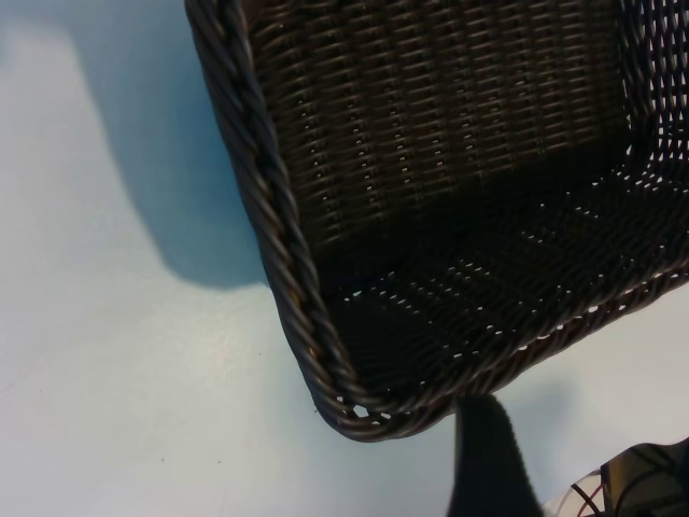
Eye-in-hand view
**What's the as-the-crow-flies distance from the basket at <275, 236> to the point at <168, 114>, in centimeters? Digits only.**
8

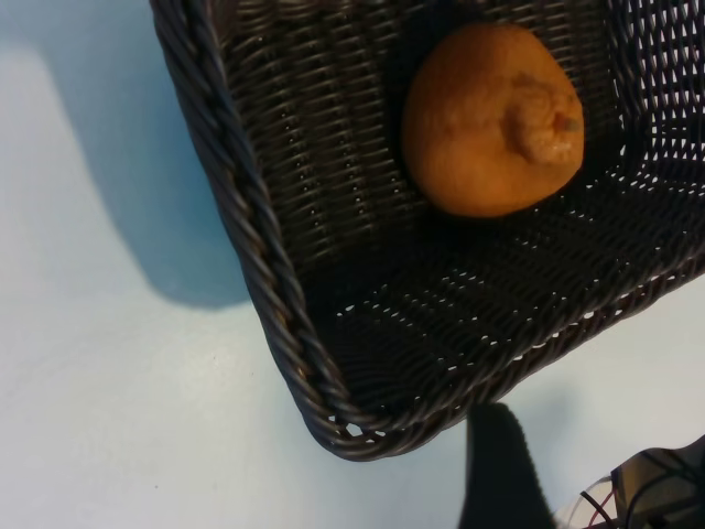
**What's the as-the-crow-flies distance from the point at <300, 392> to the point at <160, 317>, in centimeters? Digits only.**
8

